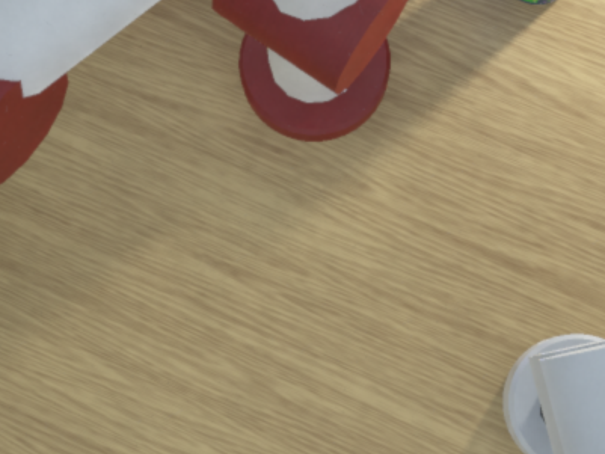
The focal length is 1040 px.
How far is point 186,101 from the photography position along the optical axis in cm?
95.9

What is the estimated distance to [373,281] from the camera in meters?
0.931

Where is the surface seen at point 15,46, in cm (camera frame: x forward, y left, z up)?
(60.4, 16.9, 10.7)

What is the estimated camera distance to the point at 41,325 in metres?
0.930

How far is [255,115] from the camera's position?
0.956m

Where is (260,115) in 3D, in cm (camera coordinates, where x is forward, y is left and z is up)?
(93.2, 3.8, 10.0)

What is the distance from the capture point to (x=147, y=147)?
95.3cm

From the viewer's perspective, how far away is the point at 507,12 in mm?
966

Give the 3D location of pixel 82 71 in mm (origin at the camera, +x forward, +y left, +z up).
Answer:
(965, 207, 146)

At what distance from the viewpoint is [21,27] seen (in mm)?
597

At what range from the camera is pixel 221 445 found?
912mm

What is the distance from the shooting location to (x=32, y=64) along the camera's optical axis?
61.5cm
